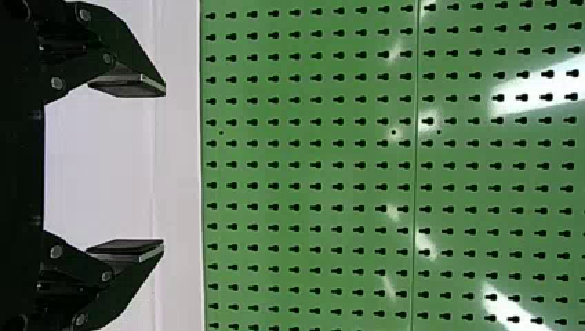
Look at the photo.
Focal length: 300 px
The distance from the camera to point column 191, row 108 is 647 millimeters.
Looking through the camera, point column 93, row 102 is about 380 millimeters away.
The camera depth at point column 254, row 39 is 630 millimeters.
Point column 279, row 149 appears at a camera distance of 647 millimeters.
Point column 351, row 261 sits 647 millimeters from the camera.
Along the camera's viewing axis, point column 360, row 265 is 644 millimeters out.
Point column 235, row 53 has a depth from the camera of 627 millimeters.
